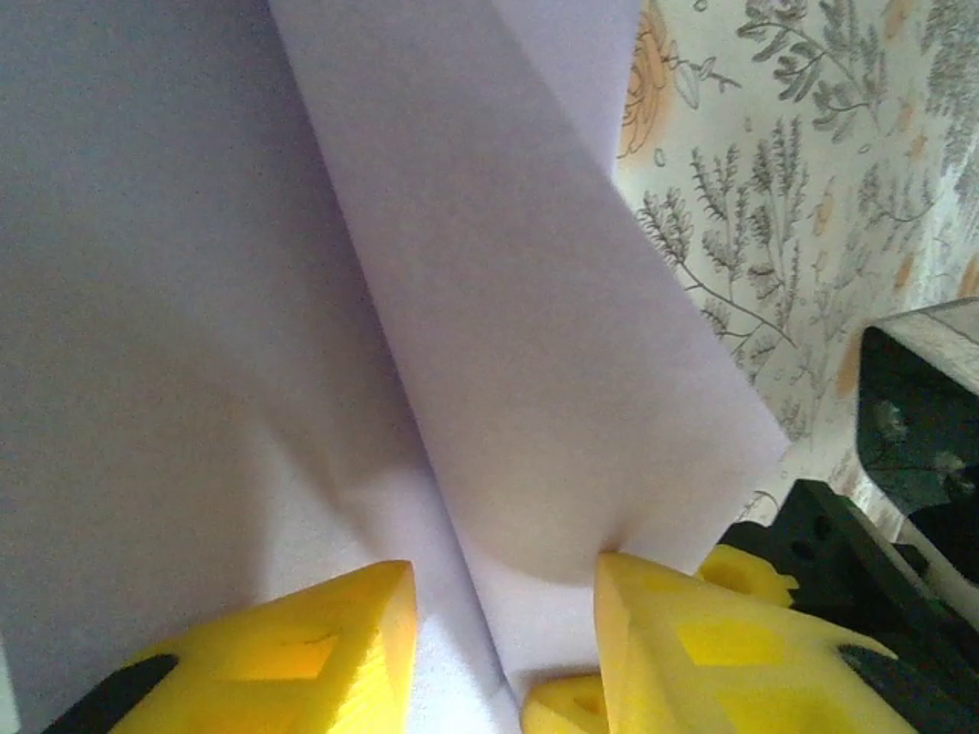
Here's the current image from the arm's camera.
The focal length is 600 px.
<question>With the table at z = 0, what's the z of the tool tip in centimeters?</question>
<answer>2.1</answer>
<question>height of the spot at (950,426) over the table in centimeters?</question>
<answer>6.0</answer>
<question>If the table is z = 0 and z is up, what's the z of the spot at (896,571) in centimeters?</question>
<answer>5.8</answer>
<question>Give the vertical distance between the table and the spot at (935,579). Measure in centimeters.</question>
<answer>6.5</answer>
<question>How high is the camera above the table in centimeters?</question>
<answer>7.3</answer>
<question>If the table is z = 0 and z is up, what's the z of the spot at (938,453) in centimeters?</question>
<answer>5.9</answer>
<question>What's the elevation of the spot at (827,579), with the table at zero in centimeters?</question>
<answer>4.7</answer>
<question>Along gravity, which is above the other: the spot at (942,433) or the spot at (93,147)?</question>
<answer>spot at (942,433)</answer>
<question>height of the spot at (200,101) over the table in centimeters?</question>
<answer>0.0</answer>
